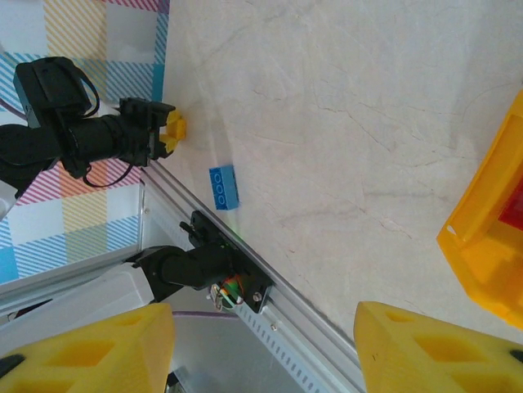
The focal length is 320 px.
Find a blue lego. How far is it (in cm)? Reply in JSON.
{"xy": [224, 187], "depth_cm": 45.9}
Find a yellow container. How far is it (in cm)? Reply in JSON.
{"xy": [482, 246], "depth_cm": 23.7}
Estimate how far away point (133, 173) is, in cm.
70.5
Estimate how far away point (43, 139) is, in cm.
35.3
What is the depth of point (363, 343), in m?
0.09
